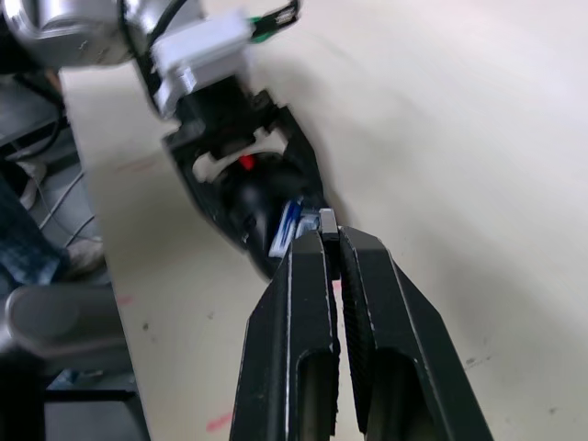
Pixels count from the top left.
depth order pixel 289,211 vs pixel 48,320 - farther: pixel 48,320
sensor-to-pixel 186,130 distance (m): 0.226
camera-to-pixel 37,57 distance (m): 0.250
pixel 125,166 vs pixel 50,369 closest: pixel 125,166
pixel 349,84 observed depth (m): 0.310
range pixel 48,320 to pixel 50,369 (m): 0.049
